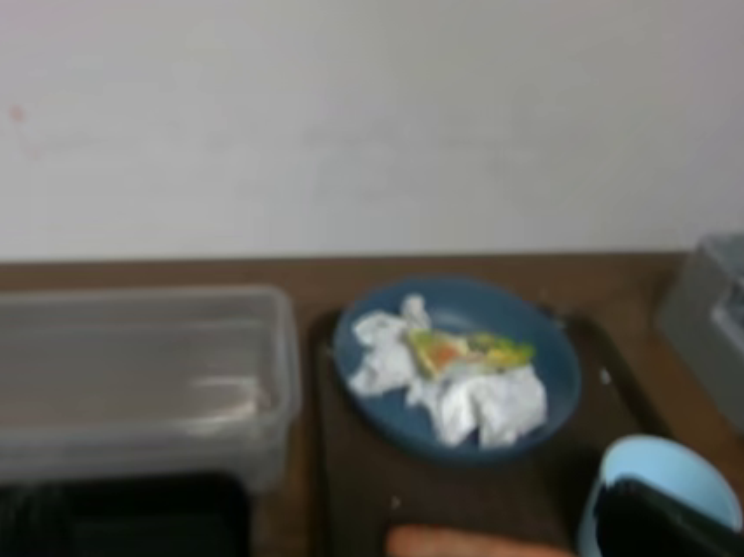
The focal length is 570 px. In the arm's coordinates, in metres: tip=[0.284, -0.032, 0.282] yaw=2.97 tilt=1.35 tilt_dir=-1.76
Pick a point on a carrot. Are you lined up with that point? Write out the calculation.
Carrot: pixel (421, 545)
Going straight down, the gripper lands: below the image
Offset right in the image: about 0.081 m
Offset up in the image: about 0.140 m
Image right, in the arm's axes = (cos(yaw), sin(yaw)) = (cos(2.97), sin(2.97)) = (-0.985, 0.171)
Image up, in the arm's axes = (-sin(yaw), cos(yaw)) = (-0.171, -0.985)
Move = offset right * image right + offset up * image up = 0.081 * (-0.985, 0.171) + 0.140 * (-0.171, -0.985) = (-0.104, -0.124) m
Target = tip + move = (0.284, -0.032) + (-0.104, -0.124) = (0.180, -0.156) m
Length of the move = sqrt((-0.104)^2 + (-0.124)^2) = 0.162 m
Lined up (within 0.02 m)? 0.162 >= 0.02, so no
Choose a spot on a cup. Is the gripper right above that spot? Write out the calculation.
Cup: pixel (650, 458)
Going straight down, the gripper lands: below the image
Offset right in the image: about 0.229 m
Offset up in the image: about 0.175 m
Image right, in the arm's axes = (cos(yaw), sin(yaw)) = (cos(2.97), sin(2.97)) = (-0.985, 0.171)
Image up, in the arm's axes = (-sin(yaw), cos(yaw)) = (-0.171, -0.985)
Move = offset right * image right + offset up * image up = 0.229 * (-0.985, 0.171) + 0.175 * (-0.171, -0.985) = (-0.255, -0.133) m
Target = tip + move = (0.284, -0.032) + (-0.255, -0.133) = (0.029, -0.165) m
Length of the move = sqrt((-0.255)^2 + (-0.133)^2) = 0.288 m
Lined up (within 0.02 m)? 0.288 >= 0.02, so no
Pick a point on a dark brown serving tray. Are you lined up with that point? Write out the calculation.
Dark brown serving tray: pixel (519, 498)
Going straight down, the gripper lands: below the image
Offset right in the image: about 0.165 m
Offset up in the image: about 0.189 m
Image right, in the arm's axes = (cos(yaw), sin(yaw)) = (cos(2.97), sin(2.97)) = (-0.985, 0.171)
Image up, in the arm's axes = (-sin(yaw), cos(yaw)) = (-0.171, -0.985)
Move = offset right * image right + offset up * image up = 0.165 * (-0.985, 0.171) + 0.189 * (-0.171, -0.985) = (-0.195, -0.158) m
Target = tip + move = (0.284, -0.032) + (-0.195, -0.158) = (0.089, -0.190) m
Length of the move = sqrt((-0.195)^2 + (-0.158)^2) = 0.251 m
Lined up (within 0.02 m)? 0.251 >= 0.02, so no
